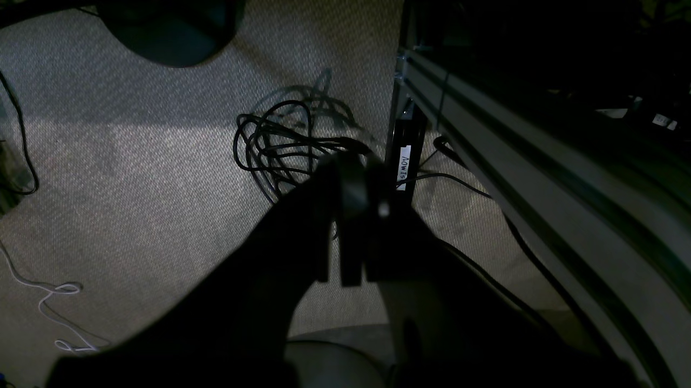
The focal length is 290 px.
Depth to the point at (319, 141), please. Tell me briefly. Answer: 492 mm or so.
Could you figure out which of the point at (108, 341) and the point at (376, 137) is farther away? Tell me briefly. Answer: The point at (108, 341) is more distant.
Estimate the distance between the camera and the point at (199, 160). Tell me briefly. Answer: It's roughly 508 mm from the lens.
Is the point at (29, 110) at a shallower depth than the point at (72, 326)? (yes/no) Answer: yes
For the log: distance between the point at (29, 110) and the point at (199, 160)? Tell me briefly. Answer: Somewhere around 277 mm.
